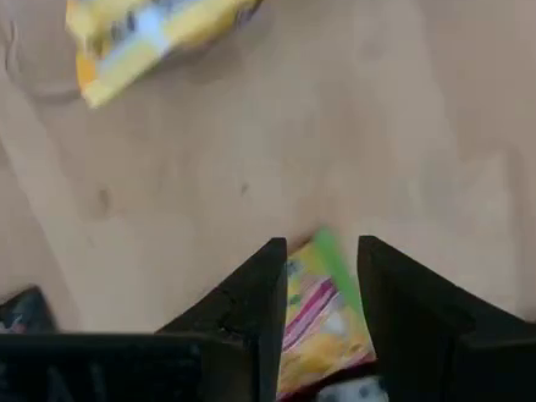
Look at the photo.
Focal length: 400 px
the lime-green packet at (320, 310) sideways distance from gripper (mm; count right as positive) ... 22
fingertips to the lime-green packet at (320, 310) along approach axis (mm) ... 184
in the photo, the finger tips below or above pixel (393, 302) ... above
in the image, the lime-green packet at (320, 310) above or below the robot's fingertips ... below
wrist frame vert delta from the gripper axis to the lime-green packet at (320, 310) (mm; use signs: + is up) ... -167
